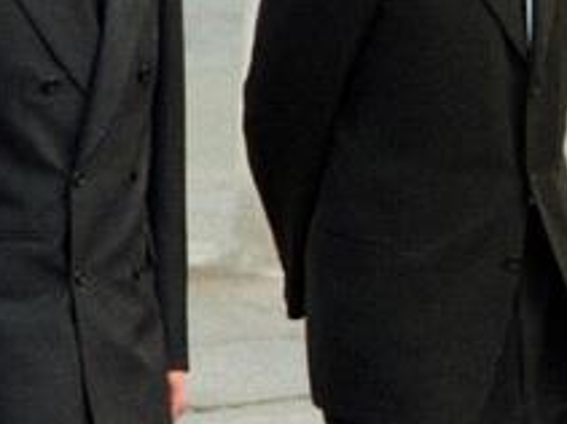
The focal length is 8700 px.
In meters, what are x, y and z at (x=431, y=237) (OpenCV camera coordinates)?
(0.21, 0.04, 12.37)

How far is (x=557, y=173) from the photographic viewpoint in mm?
12551

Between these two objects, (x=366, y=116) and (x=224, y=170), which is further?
(x=224, y=170)

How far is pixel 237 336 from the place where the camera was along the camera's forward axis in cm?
2290

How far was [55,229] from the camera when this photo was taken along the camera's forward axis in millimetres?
12335

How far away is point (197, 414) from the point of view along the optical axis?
20.7m

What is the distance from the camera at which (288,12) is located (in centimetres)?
1246

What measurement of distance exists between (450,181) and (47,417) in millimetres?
666

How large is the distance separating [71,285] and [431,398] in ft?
1.77

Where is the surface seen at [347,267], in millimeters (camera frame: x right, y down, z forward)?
(93, 79, 12518)

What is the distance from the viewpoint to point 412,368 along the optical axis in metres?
12.4

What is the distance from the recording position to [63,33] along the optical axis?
1240cm

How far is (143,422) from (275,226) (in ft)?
1.30

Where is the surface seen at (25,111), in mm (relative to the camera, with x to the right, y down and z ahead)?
(-366, -143, 12342)

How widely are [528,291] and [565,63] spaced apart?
0.36 metres

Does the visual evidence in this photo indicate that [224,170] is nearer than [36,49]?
No

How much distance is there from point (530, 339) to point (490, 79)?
38 cm

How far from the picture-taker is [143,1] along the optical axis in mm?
12634

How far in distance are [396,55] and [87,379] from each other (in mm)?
639

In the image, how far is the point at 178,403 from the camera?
12.8 metres
